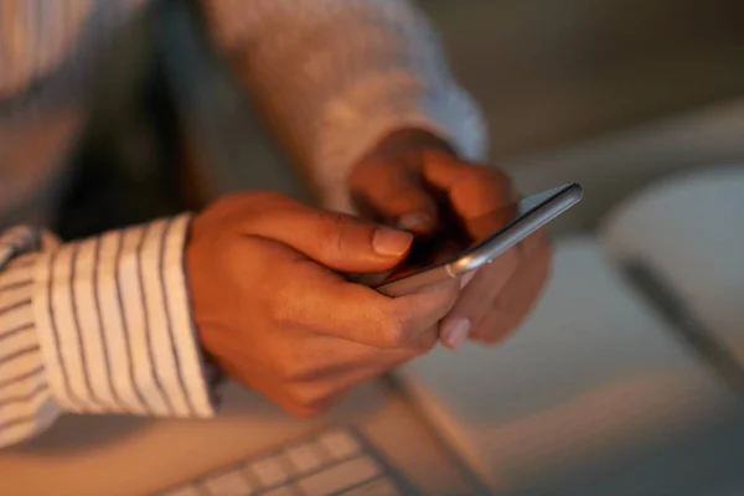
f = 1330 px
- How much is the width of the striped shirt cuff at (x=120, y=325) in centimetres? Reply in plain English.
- In reality, the striped shirt cuff at (x=120, y=325) is 10.1 centimetres wide.
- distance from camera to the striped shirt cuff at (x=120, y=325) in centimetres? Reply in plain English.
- Relative to the camera, the striped shirt cuff at (x=120, y=325) sits at a depth of 72.6 centimetres.
